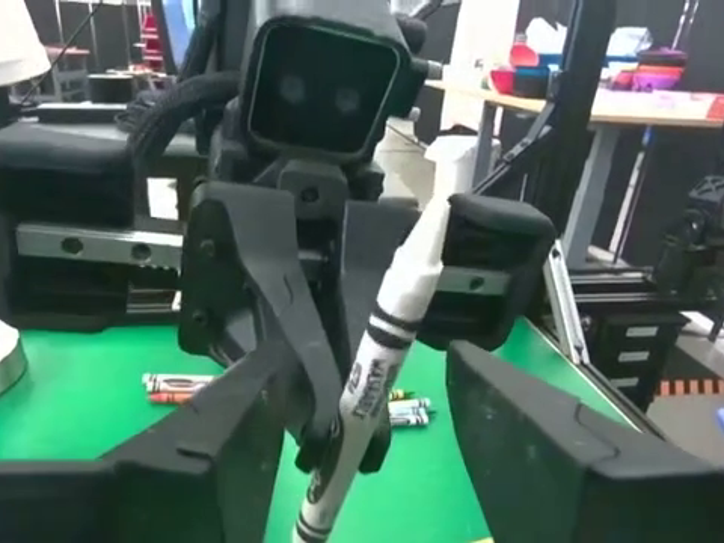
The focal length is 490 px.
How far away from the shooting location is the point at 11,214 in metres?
0.132

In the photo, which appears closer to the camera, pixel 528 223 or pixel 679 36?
pixel 528 223

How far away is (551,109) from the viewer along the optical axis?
547 mm

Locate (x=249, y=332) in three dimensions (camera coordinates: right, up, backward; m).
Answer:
(-0.035, -0.019, -0.148)

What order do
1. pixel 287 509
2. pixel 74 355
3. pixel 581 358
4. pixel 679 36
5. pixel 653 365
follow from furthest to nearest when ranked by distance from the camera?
pixel 679 36 > pixel 653 365 > pixel 581 358 > pixel 74 355 > pixel 287 509

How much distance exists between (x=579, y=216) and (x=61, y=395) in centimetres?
229.3

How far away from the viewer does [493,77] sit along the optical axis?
2.573 meters

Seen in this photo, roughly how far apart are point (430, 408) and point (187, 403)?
41.6cm

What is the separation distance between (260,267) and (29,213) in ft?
0.235

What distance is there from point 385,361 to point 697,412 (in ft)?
7.533

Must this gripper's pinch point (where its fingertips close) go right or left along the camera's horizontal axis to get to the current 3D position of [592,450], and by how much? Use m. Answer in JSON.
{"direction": "right", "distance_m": 0.027}

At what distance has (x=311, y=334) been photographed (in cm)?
11.9

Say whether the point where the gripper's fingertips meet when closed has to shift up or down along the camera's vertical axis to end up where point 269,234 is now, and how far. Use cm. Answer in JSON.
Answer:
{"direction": "up", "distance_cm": 3.1}

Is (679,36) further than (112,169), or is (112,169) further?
(679,36)

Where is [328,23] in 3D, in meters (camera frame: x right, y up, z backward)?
(-0.010, 0.075, -0.148)

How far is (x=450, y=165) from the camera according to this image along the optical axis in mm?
3437

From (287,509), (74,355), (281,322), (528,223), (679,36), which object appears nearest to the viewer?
(281,322)

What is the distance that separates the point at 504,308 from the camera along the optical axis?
0.651 ft

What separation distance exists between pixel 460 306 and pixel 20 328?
0.531 ft

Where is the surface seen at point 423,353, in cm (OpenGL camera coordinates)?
(6.7, -9.1, -54.8)

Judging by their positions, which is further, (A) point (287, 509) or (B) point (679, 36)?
(B) point (679, 36)

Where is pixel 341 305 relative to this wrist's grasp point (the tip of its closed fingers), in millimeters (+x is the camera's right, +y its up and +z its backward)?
(-7, 11, -25)

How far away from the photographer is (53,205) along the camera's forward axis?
13.8 cm

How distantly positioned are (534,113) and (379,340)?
2.419 m

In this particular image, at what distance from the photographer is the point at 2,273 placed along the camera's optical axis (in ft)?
0.447

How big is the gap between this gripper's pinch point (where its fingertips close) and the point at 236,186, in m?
0.067

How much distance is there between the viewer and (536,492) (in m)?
0.072
